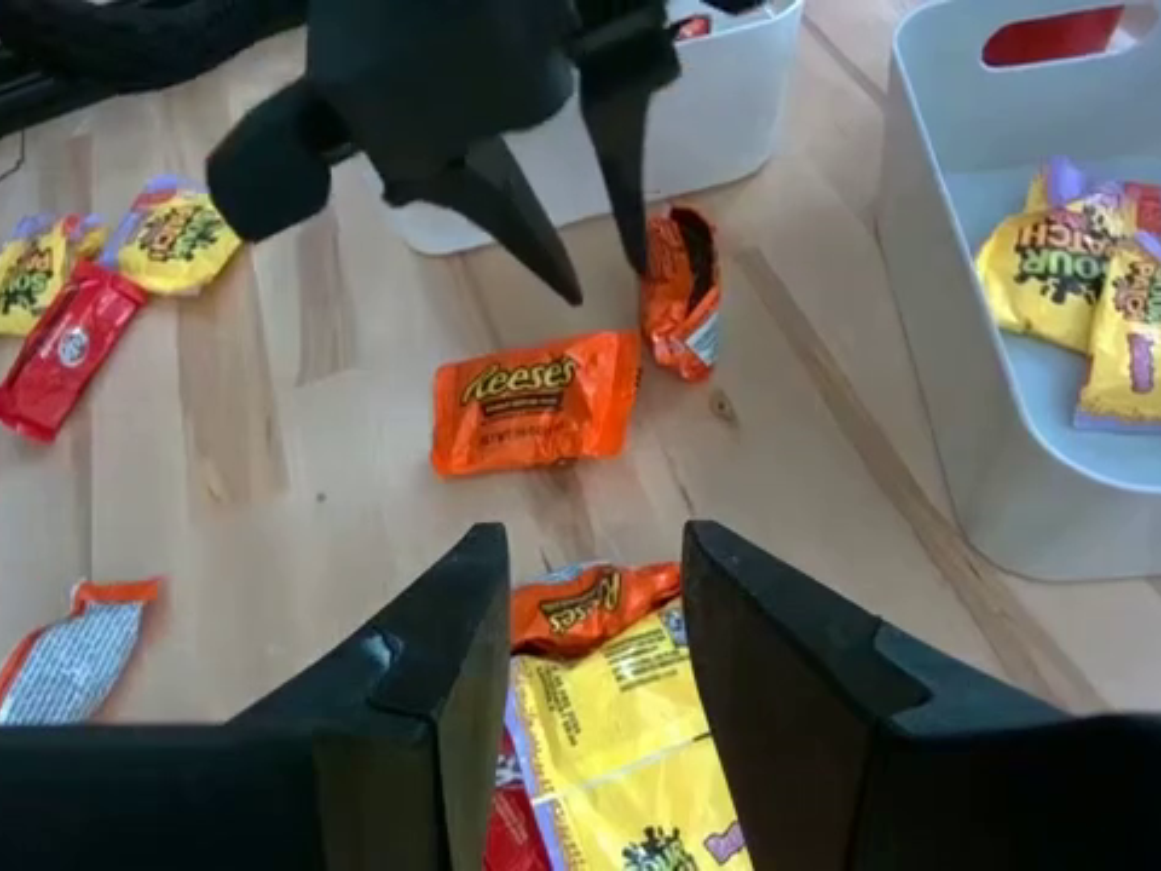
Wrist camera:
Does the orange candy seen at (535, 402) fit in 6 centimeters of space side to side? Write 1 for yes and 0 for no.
1
